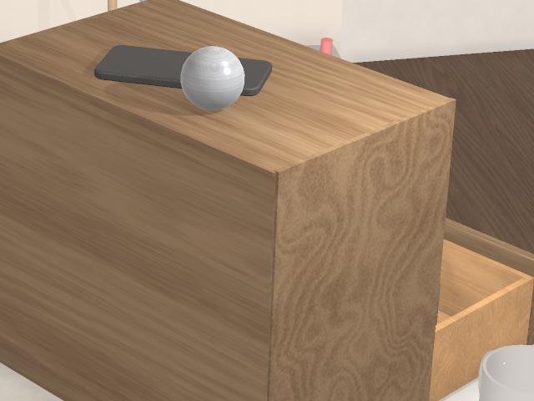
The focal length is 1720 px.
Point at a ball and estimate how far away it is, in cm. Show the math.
Location: (212, 78)
Endpoints: (180, 78), (244, 78)
Span in the image = 244 − 180 = 64 px
Physical span ≈ 5.6 cm
Distance from the camera = focal length × physical span ÷ span in the image = 1720 × 5.6 ÷ 64 = 150.5 cm
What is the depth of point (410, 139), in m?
1.55
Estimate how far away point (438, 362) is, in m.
1.74
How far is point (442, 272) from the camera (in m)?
1.90
